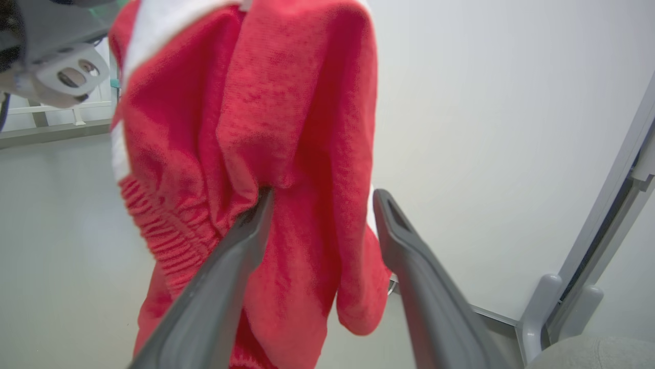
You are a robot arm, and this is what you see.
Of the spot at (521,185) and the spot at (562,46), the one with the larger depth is the spot at (521,185).
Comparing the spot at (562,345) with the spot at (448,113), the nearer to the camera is the spot at (562,345).
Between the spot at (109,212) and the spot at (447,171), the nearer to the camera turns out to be the spot at (447,171).
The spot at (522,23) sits 43.5 cm from the camera.
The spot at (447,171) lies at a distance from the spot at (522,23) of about 31.0 cm.
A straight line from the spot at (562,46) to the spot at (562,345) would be 48.9 cm long.
